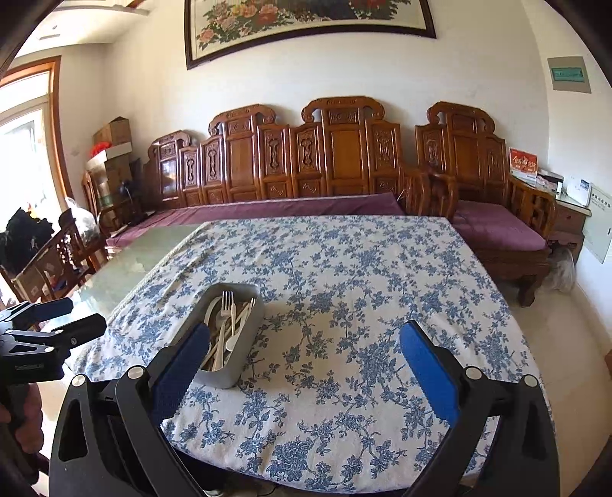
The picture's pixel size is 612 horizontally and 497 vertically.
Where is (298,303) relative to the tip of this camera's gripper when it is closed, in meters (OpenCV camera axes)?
(-0.013, 0.057, 0.353)

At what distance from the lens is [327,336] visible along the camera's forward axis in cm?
39.9

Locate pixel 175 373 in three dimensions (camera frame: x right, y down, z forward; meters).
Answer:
(-0.052, 0.047, 0.077)

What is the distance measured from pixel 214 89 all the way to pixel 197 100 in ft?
0.558

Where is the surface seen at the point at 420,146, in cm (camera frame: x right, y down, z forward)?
(72.4, -69.9, 122.9)

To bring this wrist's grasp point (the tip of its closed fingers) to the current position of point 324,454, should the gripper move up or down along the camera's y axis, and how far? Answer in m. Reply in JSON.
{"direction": "down", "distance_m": 0.212}

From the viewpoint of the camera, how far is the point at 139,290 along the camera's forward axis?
569mm

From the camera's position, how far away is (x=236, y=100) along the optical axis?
1.359m

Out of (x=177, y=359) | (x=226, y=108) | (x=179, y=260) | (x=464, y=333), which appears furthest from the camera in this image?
(x=226, y=108)

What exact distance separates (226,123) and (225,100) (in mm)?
197

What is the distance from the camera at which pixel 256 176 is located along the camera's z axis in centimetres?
151.4

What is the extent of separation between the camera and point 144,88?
133.2 cm

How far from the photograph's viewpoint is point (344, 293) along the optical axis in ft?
1.621

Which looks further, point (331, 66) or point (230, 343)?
point (331, 66)

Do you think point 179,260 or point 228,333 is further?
point 179,260

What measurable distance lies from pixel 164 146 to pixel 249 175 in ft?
2.940

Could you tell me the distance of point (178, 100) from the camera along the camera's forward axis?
1.391 meters

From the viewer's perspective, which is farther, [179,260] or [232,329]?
[179,260]

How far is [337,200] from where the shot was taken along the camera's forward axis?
1.305 metres

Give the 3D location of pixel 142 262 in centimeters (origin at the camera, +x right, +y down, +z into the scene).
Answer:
(-59.7, 1.4, 72.4)

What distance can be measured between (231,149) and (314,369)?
1580 mm

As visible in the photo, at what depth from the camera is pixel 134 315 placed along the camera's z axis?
0.475 m

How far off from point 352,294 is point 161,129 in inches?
81.82

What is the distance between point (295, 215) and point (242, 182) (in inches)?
23.00

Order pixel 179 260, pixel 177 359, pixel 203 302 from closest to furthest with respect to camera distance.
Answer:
pixel 177 359 → pixel 203 302 → pixel 179 260

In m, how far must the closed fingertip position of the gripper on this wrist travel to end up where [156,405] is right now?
0.090

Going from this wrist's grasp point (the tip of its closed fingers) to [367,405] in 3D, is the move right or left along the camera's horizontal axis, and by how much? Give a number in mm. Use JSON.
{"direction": "right", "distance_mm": 88}
